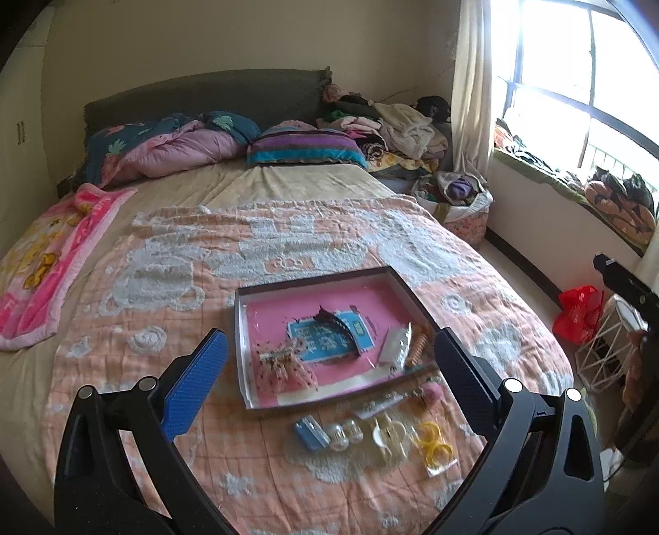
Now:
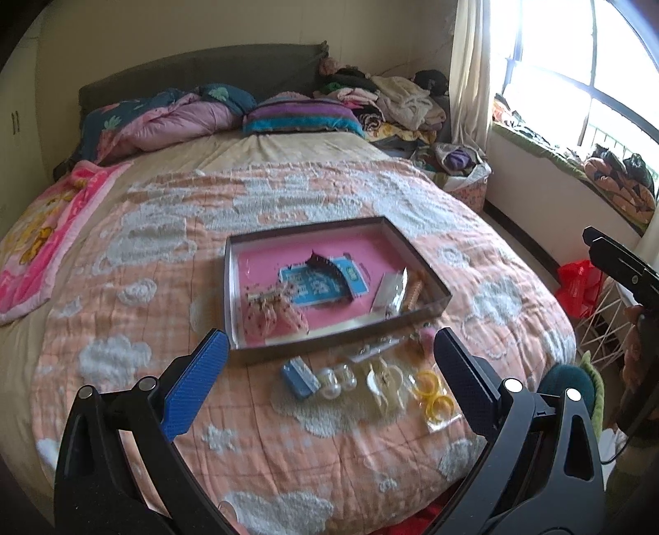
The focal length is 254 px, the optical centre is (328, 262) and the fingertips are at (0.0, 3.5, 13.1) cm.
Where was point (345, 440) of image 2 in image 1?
[352, 486]
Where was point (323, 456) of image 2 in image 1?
[332, 499]
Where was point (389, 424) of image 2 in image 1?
[392, 471]
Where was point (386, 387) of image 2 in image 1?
[390, 440]
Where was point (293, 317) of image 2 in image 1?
[303, 375]
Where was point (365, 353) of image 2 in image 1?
[371, 410]
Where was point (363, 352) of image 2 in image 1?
[369, 409]
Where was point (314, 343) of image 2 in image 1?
[324, 401]
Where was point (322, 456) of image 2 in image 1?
[331, 499]
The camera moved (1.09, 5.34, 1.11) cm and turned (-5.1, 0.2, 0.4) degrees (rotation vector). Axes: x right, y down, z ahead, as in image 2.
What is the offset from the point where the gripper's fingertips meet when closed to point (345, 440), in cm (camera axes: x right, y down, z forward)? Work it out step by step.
Match in image 1: (352, 486)
Lens distortion: too large to triangulate
Estimated depth: about 22.5 cm
Right of the camera: about 1.8 cm
Down from the camera: about 19.4 cm
Offset = (right, down, depth) - fingertips = (1.8, 19.4, 22.5) - (0.0, 3.5, 13.1) = (1.8, 15.9, 9.4) cm
Between the fingers? no
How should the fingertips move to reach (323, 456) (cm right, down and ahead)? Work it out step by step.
Match in image 1: (332, 499)
Lens distortion: too large to triangulate
Estimated depth: about 20.9 cm
Right of the camera: about -0.6 cm
Down from the camera: about 20.4 cm
Offset = (right, down, depth) - fingertips = (-0.6, 20.4, 20.9) - (0.0, 3.5, 13.1) = (-0.6, 16.9, 7.8) cm
Between the fingers? no
